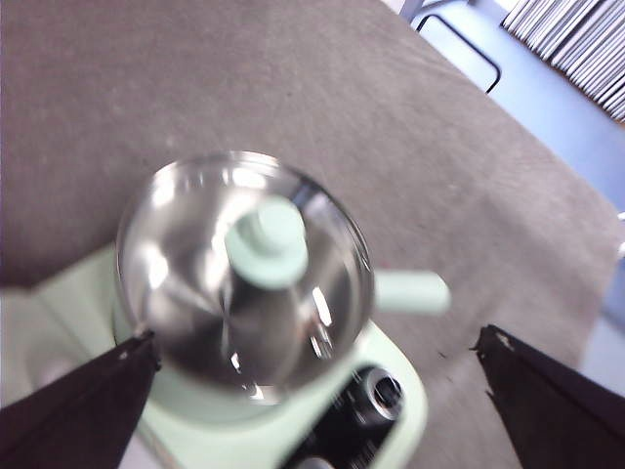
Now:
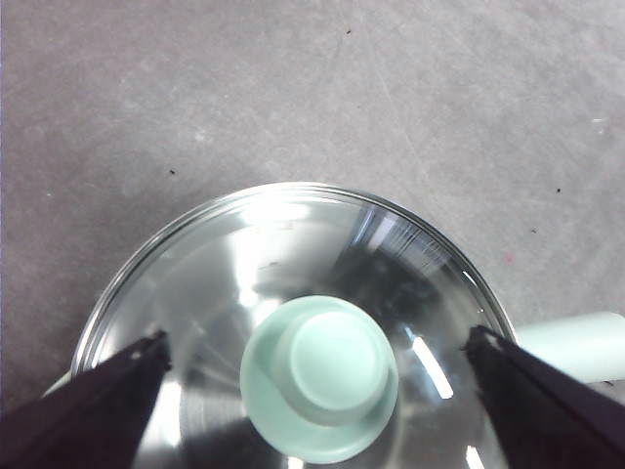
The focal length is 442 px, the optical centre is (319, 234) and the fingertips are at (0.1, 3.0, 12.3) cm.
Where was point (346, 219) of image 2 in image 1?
[288, 190]
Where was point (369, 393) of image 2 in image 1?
[294, 240]
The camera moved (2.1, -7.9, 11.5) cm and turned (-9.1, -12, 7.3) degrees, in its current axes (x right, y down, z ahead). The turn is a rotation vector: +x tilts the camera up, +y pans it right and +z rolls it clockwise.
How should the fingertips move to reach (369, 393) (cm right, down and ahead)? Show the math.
In image 1: (294, 240)
Lens distortion: small
Corrected for the turn = (294, 240) rotated by (9.1, 12, -7.3) degrees = (384, 166)
Shift in y = 166 − 393 = -227 px
Pixels from centre = 166 − 234 = -68 px
Depth = (focal length × move down − pixels from centre × move ahead) / shift = (442 × (-7.9) − (-68) × 11.5) / (-227) = (-3491.8 − (-782)) / (-227) = -2709.8 / (-227) = 11.9 cm
Right of the camera = (x − centre x) × depth / focal length = (369 − 319) × 11.9 / 442 = 1.3 cm
Down from the camera = (y − centre y) × depth / focal length = (393 − 234) × 11.9 / 442 = 4.3 cm
From the fingertips = (right, down, depth) − fingertips = (1.3, 4.3, 11.9) − (0.1, 3.0, 12.3) = (1.2, 1.3, -0.4) cm
Would the fingertips close on that exact spot? maybe
